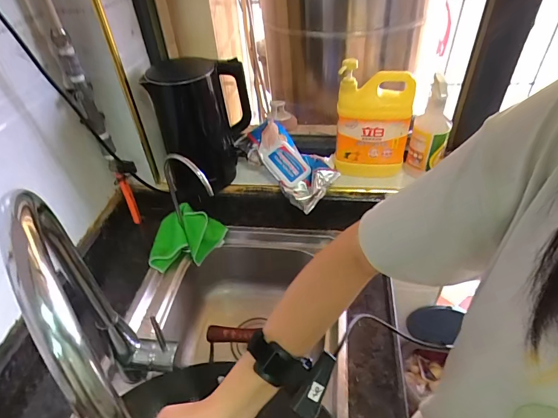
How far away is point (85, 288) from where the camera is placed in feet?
1.44

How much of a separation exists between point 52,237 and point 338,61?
1075mm

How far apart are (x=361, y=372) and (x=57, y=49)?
0.75m

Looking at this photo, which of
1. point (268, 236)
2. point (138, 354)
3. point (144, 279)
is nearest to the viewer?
point (138, 354)

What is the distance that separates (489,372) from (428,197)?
0.14 m

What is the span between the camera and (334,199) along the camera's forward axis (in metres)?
0.80

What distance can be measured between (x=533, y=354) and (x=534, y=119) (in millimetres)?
151

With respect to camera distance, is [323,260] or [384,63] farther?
[384,63]

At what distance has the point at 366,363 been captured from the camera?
55.2 centimetres

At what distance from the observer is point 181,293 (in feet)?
2.65

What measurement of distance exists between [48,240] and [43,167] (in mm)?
347

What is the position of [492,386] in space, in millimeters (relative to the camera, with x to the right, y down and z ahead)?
(160, 133, 265)

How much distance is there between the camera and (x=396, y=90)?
0.74 m

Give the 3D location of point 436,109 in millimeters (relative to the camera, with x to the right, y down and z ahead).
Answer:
(322, -204, 726)

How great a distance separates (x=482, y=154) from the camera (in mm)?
266

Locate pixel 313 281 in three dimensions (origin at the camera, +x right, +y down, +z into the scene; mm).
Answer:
(37, 78, 380)

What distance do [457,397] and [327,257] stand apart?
17.6cm

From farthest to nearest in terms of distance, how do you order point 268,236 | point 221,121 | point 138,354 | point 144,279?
point 221,121, point 268,236, point 144,279, point 138,354

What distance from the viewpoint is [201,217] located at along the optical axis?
0.78 m

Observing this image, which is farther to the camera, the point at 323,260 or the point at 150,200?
the point at 150,200

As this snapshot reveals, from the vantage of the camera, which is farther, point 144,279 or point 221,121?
point 221,121

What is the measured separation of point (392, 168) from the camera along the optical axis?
0.81 meters

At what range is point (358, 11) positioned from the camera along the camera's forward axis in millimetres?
964
